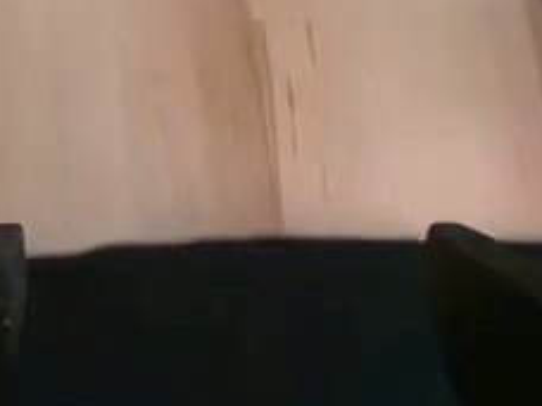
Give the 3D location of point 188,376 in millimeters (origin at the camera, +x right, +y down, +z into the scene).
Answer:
(-22, 45, 207)

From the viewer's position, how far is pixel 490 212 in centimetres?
26.9

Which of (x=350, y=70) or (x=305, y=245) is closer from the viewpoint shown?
(x=305, y=245)

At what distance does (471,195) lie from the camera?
10.54 inches

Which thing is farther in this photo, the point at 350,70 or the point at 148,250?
the point at 350,70

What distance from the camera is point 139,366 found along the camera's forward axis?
0.661 feet

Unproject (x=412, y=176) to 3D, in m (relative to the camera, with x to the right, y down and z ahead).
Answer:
(0.045, -0.009, 0.260)

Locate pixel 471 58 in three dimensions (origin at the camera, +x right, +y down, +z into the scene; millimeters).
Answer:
(70, -52, 281)

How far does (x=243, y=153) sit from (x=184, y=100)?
0.024 meters

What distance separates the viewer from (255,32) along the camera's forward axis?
24.8 centimetres

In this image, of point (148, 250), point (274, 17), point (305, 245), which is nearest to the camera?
point (148, 250)

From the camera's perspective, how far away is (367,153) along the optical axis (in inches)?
10.04

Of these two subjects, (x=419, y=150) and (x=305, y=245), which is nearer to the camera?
(x=305, y=245)

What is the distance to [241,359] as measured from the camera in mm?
214

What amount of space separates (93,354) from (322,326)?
6.6 centimetres

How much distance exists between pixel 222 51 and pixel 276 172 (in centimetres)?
4.2

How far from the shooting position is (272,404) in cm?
21.5

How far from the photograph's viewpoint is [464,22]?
11.18 inches

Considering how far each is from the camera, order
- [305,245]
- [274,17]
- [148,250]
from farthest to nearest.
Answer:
[274,17] > [305,245] > [148,250]

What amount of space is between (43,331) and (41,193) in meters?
0.040

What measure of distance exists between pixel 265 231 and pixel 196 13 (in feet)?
0.237

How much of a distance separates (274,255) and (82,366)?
0.062 metres

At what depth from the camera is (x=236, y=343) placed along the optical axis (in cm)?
21.4
